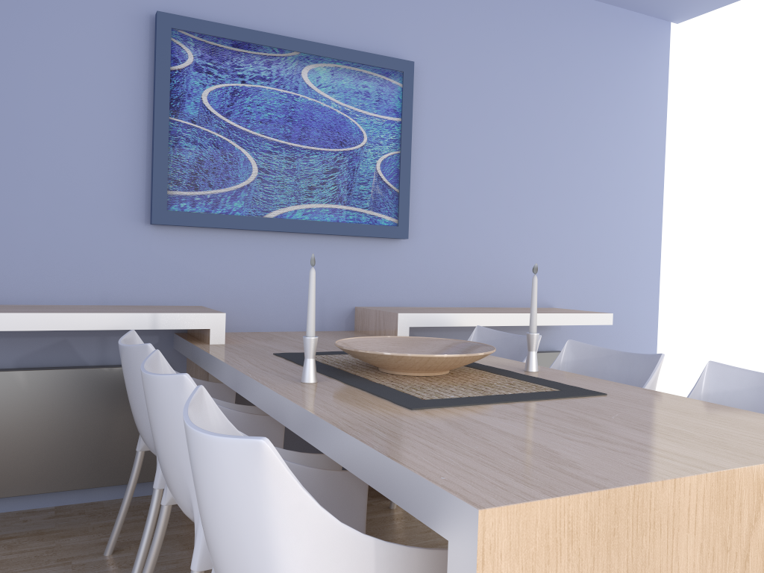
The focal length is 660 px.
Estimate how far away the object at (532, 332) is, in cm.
212.7
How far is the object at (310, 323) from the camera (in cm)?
178.5
